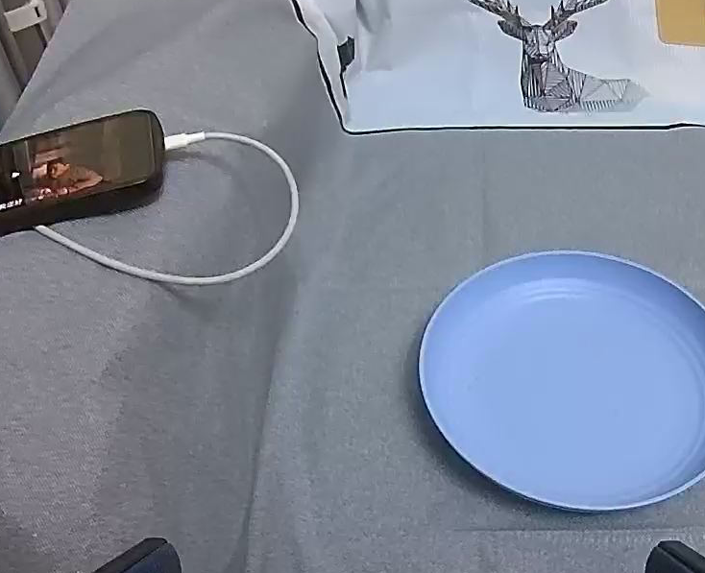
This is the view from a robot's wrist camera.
- Which is nearest the camera out of the spot at pixel 559,366 and the spot at pixel 587,24?
- The spot at pixel 559,366
- From the spot at pixel 644,146, how far is the spot at pixel 587,24? (Unit: cm)
- 16.2 centimeters
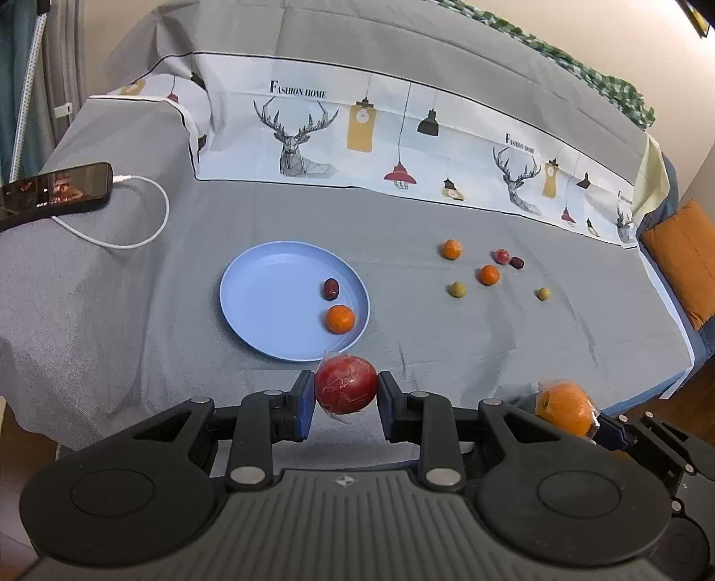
- Which is nearest the camera out of the spot at pixel 499,64 and the spot at pixel 465,339?
- The spot at pixel 465,339
- From the spot at pixel 296,329, how far is the spot at pixel 197,360? (Unit: cm)
- 13.0 centimeters
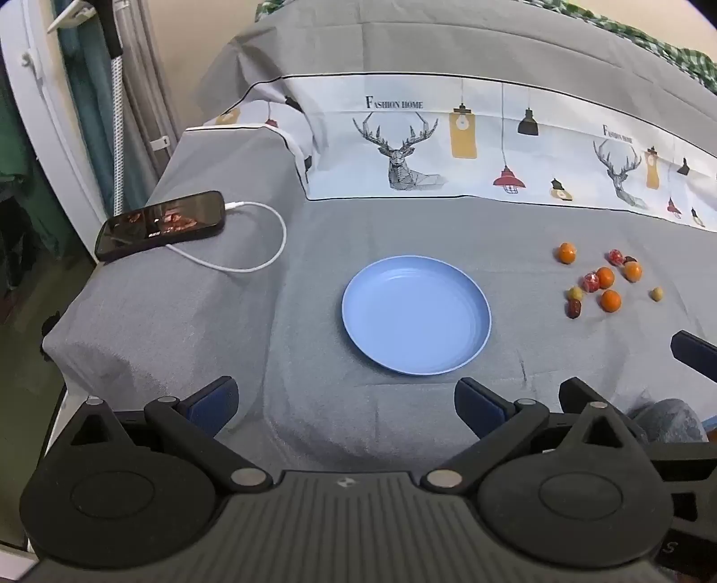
- Which is nearest the camera out of the spot at pixel 390,323 and the spot at pixel 432,168?
- The spot at pixel 390,323
- From the spot at pixel 378,458, how far is the spot at pixel 200,440? (Unit: cm)
- 30.6 centimeters
